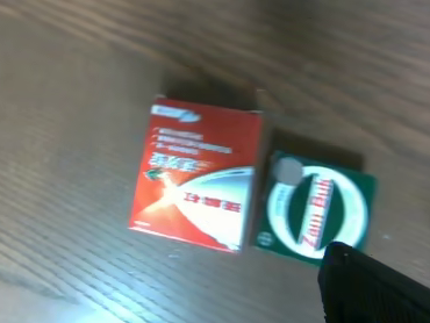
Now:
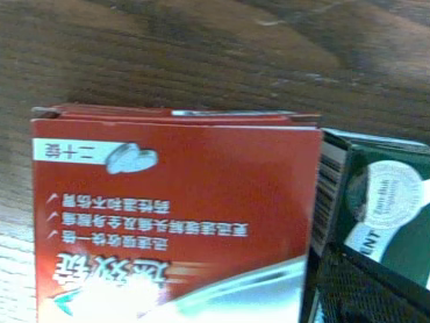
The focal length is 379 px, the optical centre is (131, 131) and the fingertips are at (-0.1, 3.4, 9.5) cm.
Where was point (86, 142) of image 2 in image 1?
[173, 108]
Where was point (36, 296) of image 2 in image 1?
[139, 170]
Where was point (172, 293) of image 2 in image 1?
[197, 174]
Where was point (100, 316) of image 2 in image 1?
[164, 182]
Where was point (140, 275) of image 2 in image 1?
[184, 165]
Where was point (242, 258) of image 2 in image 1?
[227, 162]
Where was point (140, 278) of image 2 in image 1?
[184, 166]
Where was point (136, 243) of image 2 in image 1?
[185, 150]
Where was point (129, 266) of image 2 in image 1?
[180, 161]
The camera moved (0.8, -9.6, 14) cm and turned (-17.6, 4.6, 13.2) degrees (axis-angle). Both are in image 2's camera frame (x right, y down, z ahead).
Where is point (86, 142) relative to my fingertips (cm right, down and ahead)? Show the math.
In image 1: (173, 108)
Lens distortion: small
Without the rotation = (173, 108) rotated by (17.6, -4.6, -13.2) degrees = (124, -20)
Disparity in y = -20 - 142 = -162 px
Pixels from centre = -20 - 131 = -151 px
Depth = (focal length · move down - pixels from centre · move ahead) / disparity = (379 · (-9.6) - (-151) · 14) / (-162) = (-3638.4 - (-2114)) / (-162) = -1524.4 / (-162) = 9.4 cm
Right of the camera = (x - centre x) · depth / focal length = (86 - 131) · 9.4 / 379 = -1.1 cm
Down from the camera = (y - centre y) · depth / focal length = (142 - 131) · 9.4 / 379 = 0.3 cm
Offset = (right, down, depth) - fingertips = (-1.1, 0.3, 9.4) - (-0.1, 3.4, 9.5) = (-1.0, -3.1, -0.1) cm
If I closed now, would that point be between the fingertips? no
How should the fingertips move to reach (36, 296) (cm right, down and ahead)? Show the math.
In image 1: (139, 170)
Lens distortion: small
Without the rotation = (139, 170) rotated by (17.6, -4.6, -13.2) degrees = (104, 54)
Disparity in y = 54 - 296 = -242 px
Pixels from centre = 54 - 131 = -77 px
Depth = (focal length · move down - pixels from centre · move ahead) / disparity = (379 · (-9.6) - (-77) · 14) / (-242) = (-3638.4 - (-1078)) / (-242) = -2560.4 / (-242) = 10.6 cm
Right of the camera = (x - centre x) · depth / focal length = (36 - 131) · 10.6 / 379 = -2.7 cm
Down from the camera = (y - centre y) · depth / focal length = (296 - 131) · 10.6 / 379 = 4.6 cm
Offset = (right, down, depth) - fingertips = (-2.7, 4.6, 10.6) - (-0.1, 3.4, 9.5) = (-2.6, 1.2, 1.1) cm
If I closed now, would that point be between the fingertips? maybe
